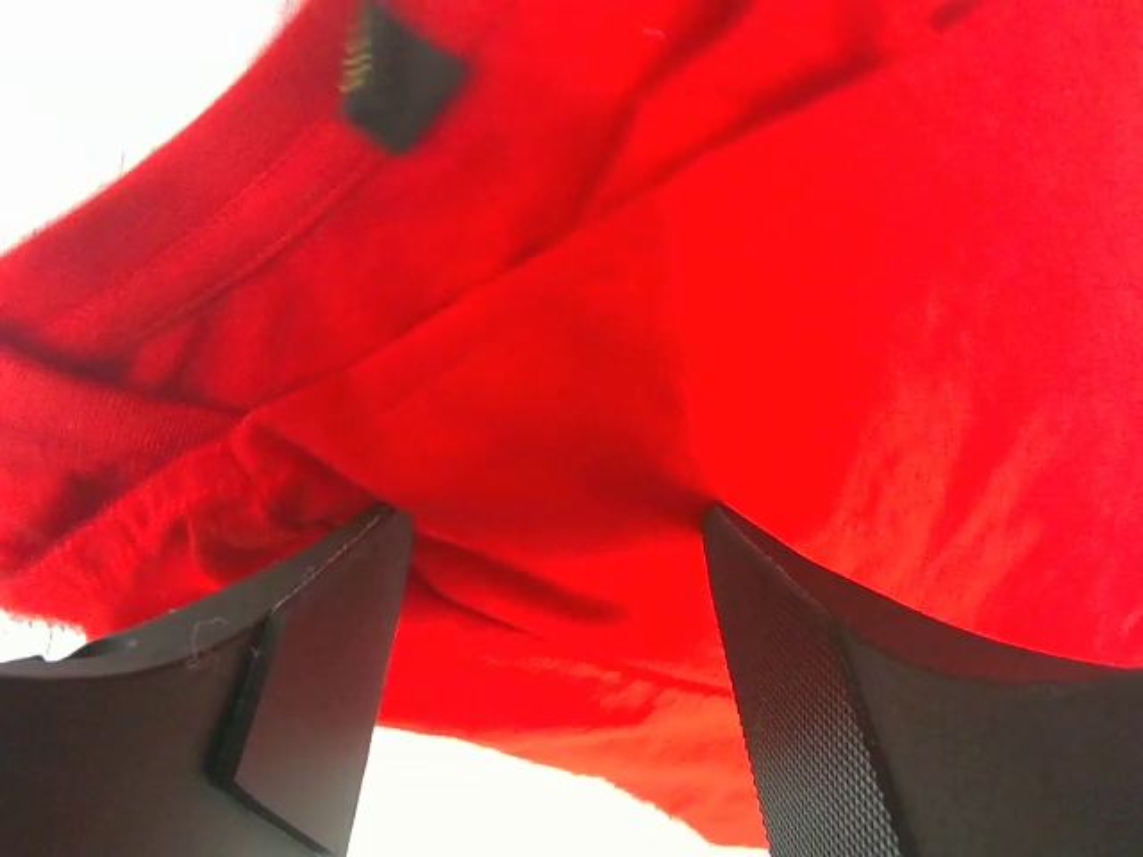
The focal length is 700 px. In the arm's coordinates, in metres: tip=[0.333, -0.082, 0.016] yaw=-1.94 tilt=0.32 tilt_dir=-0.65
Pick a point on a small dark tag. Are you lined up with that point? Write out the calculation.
Small dark tag: at (399, 81)
Where the gripper would land: (551, 519)
Gap right in the picture ≈ -0.022 m
Gap up in the picture ≈ 0.085 m
Picture right, in the arm's axes = (cos(yaw), sin(yaw)) = (cos(-1.94), sin(-1.94)) = (-0.361, -0.933)
Picture up, in the arm's axes = (-sin(yaw), cos(yaw)) = (0.933, -0.361)
Move = gap right × picture right + gap up × picture up = -0.022 × (-0.361, -0.933) + 0.085 × (0.933, -0.361) = (0.087, -0.010) m
New position = tip + move = (0.333, -0.082) + (0.087, -0.010) = (0.420, -0.092) m
Distance to move = √(0.087² + (-0.010)²) = 0.088 m
Lined up (within 0.02 m)? 0.088 ≥ 0.02, so no
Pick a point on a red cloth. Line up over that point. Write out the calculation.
Red cloth: at (795, 259)
Where the gripper would land: (551, 519)
Gap right in the picture ≈ 0.043 m
Gap up in the picture ≈ 0.056 m
Picture right, in the arm's axes = (cos(yaw), sin(yaw)) = (cos(-1.94), sin(-1.94)) = (-0.361, -0.933)
Picture up, in the arm's axes = (-sin(yaw), cos(yaw)) = (0.933, -0.361)
Move = gap right × picture right + gap up × picture up = 0.043 × (-0.361, -0.933) + 0.056 × (0.933, -0.361) = (0.037, -0.060) m
New position = tip + move = (0.333, -0.082) + (0.037, -0.060) = (0.370, -0.142) m
Distance to move = √(0.037² + (-0.060)²) = 0.070 m
Lined up to begin with (within 0.02 m)? 0.070 ≥ 0.02, so no
